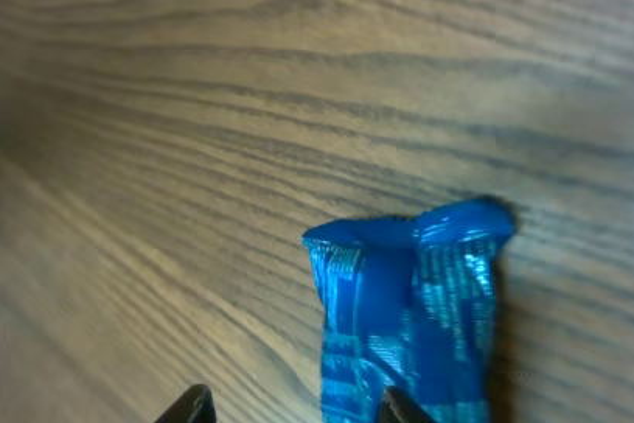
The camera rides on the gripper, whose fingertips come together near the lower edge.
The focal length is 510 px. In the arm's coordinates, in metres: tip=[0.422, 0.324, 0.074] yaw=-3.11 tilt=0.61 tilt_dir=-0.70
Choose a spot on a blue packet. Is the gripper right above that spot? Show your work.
Blue packet: at (401, 269)
Going straight down, the gripper lands at: (377, 348)
Error right in the picture ≈ 0.005 m
Error up in the picture ≈ 0.021 m
Picture right, in the arm's axes = (cos(yaw), sin(yaw)) = (cos(-3.11), sin(-3.11)) = (-1.000, -0.032)
Picture up, in the arm's axes = (-sin(yaw), cos(yaw)) = (0.032, -1.000)
Move = error right × picture right + error up × picture up = 0.005 × (-1.000, -0.032) + 0.021 × (0.032, -1.000) = (-0.004, -0.021) m
New position = tip + move = (0.422, 0.324) + (-0.004, -0.021) = (0.418, 0.303) m
Distance to move = √((-0.004)² + (-0.021)²) = 0.021 m
Lined up (within 0.02 m)? 0.021 ≥ 0.02, so no
